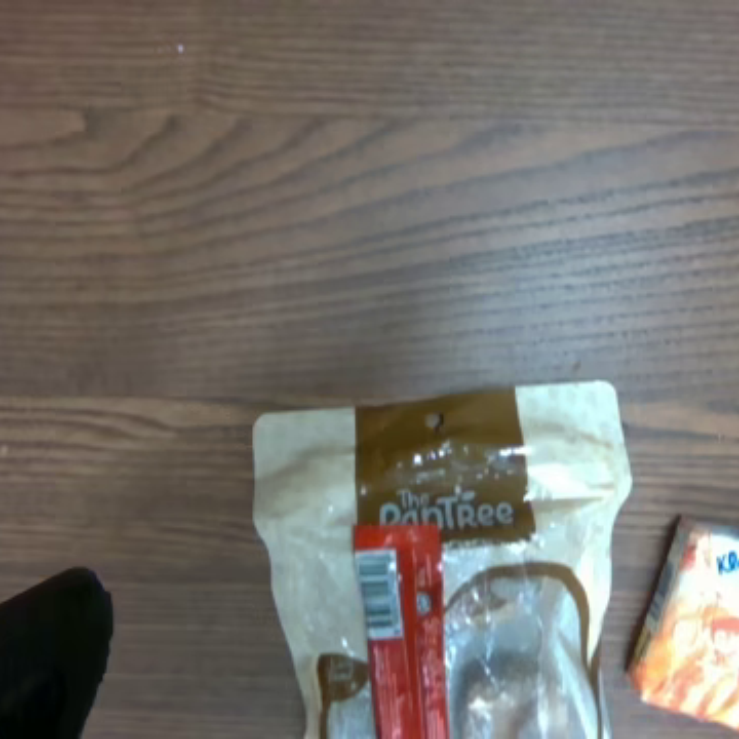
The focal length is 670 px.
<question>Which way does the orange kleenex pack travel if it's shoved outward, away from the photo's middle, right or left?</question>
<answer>Right</answer>
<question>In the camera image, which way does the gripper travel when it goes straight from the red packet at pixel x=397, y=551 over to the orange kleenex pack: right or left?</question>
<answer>Right</answer>
